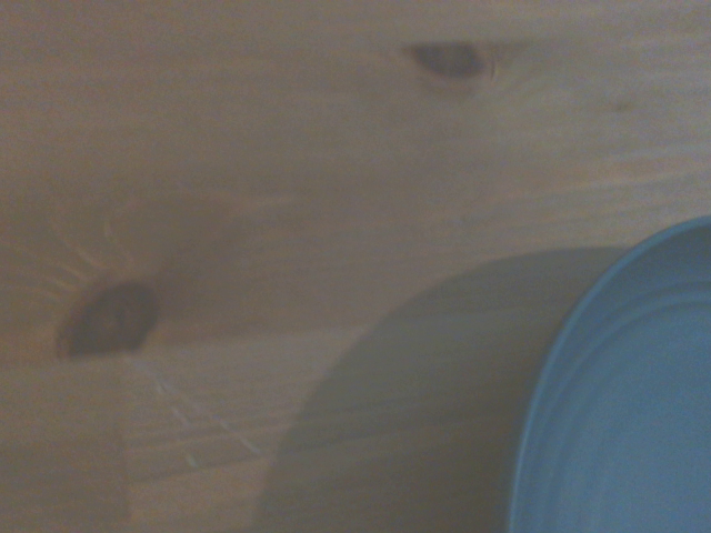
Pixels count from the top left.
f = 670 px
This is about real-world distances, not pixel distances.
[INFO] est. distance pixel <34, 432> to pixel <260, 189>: 10.0 centimetres
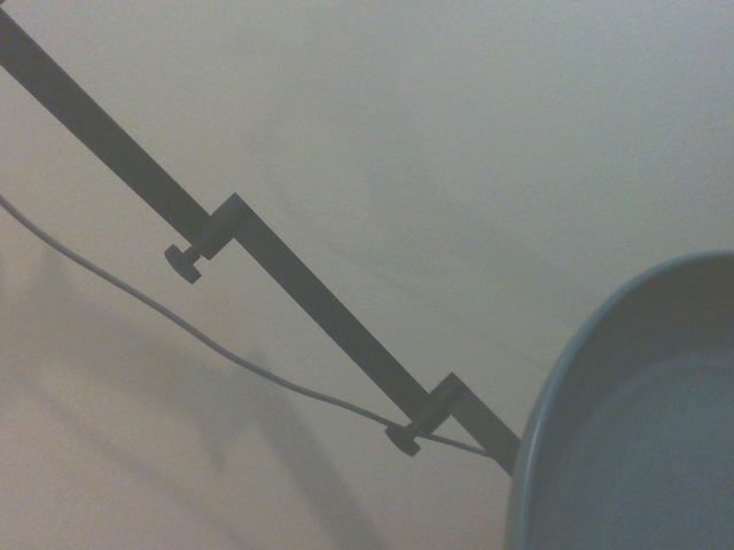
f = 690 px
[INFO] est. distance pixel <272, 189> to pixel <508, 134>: 23.9 centimetres
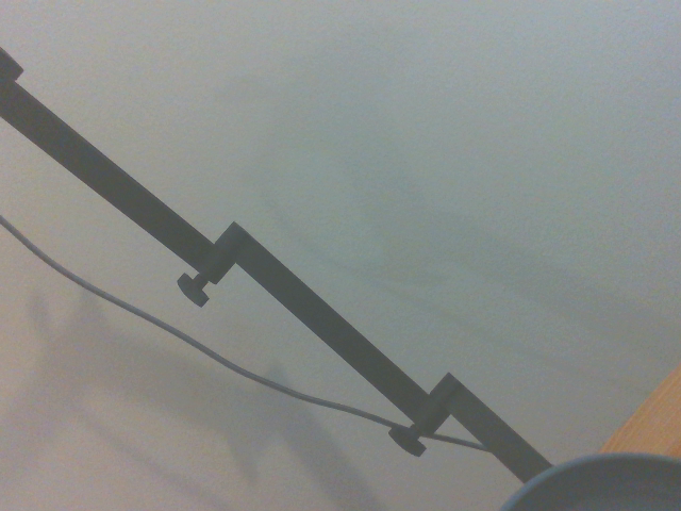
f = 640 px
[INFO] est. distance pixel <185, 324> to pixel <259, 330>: 7.4 centimetres
